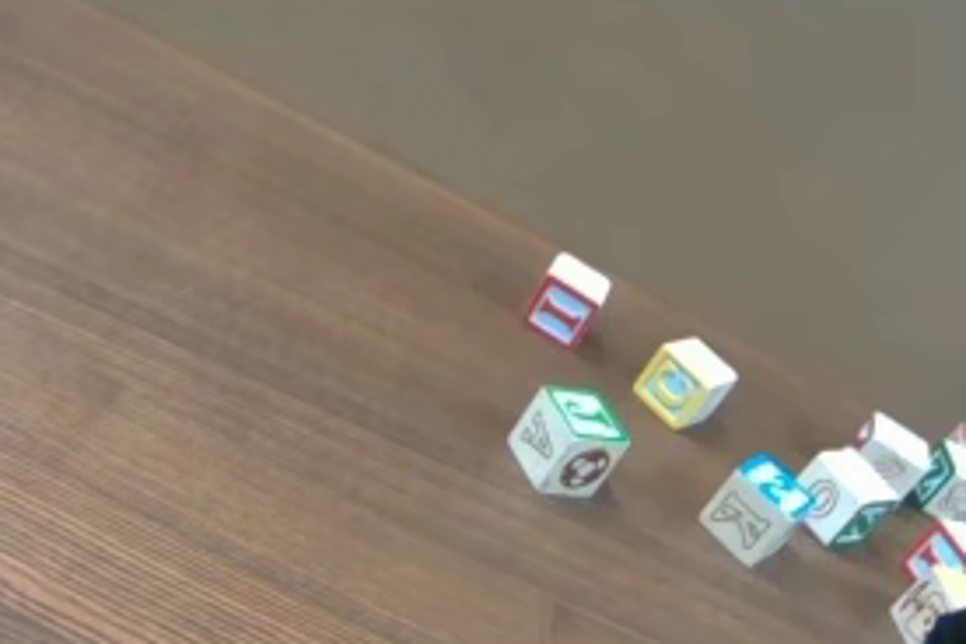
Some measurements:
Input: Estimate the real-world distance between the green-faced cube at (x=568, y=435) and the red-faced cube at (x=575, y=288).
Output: 11.8 cm.
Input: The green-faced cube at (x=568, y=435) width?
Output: 4.0 cm.
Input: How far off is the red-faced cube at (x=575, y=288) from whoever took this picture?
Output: 53.2 cm.
